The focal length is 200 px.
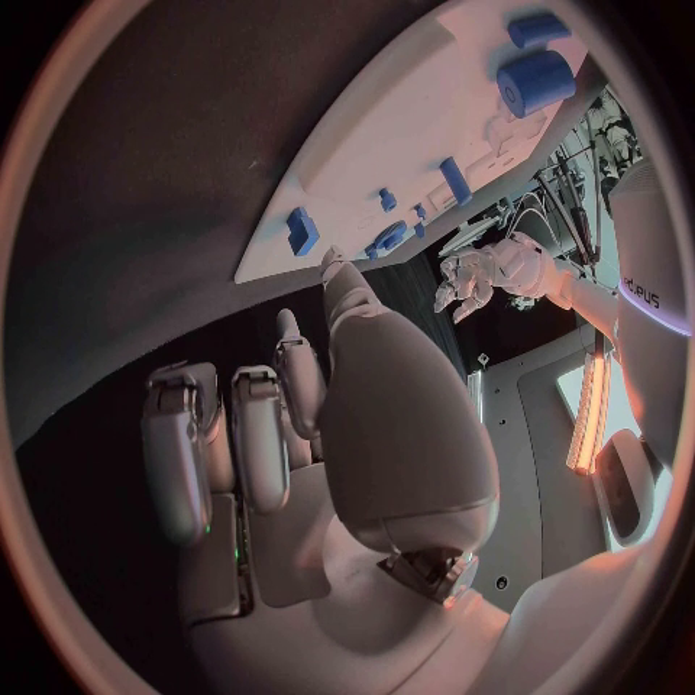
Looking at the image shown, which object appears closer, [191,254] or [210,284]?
[191,254]

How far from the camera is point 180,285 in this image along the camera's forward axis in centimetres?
13.3

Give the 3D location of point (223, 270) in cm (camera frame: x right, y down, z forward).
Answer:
(-11.4, -6.0, 16.1)

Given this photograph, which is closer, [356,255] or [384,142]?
[384,142]

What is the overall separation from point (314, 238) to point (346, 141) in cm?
6.4

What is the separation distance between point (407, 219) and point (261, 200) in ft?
0.84

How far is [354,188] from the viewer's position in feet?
0.43

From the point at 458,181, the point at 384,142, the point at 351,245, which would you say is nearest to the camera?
the point at 384,142

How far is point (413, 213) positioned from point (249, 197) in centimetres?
26.0

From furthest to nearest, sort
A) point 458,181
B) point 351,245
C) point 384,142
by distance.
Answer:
point 351,245, point 458,181, point 384,142

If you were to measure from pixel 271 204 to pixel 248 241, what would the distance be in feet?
0.14

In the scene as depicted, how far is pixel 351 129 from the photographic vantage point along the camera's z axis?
0.08 metres

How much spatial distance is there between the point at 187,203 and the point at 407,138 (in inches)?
5.51

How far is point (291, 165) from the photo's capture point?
0.327 ft

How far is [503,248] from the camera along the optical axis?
0.31 meters

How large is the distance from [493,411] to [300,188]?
2.67 m

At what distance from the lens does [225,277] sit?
0.17 metres

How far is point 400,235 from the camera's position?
29.8 centimetres

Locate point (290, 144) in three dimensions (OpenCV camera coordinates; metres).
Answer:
(-0.030, -0.094, 0.086)

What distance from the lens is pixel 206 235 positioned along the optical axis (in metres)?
0.11

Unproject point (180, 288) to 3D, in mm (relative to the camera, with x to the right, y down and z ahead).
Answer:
(-146, -43, 135)

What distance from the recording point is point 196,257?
4.71 inches
